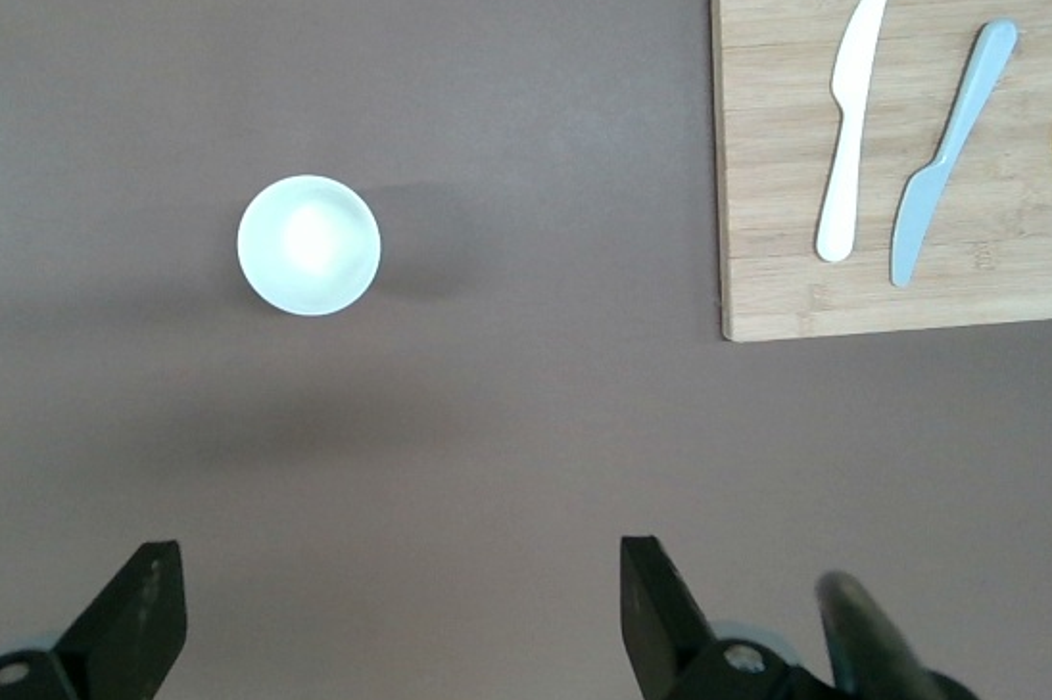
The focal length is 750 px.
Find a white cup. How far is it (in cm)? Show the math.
Pixel: (306, 236)
Opposite edges: (239, 245), (379, 245)
Size in the image = 379 - 239 = 140 px
Real size ~ 7.6 cm
Distance from the camera = focal length * real size / size in the image = 750 * 7.6 / 140 = 40.7 cm
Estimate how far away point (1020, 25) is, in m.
0.455
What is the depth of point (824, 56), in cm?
45.6
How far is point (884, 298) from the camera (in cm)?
47.4
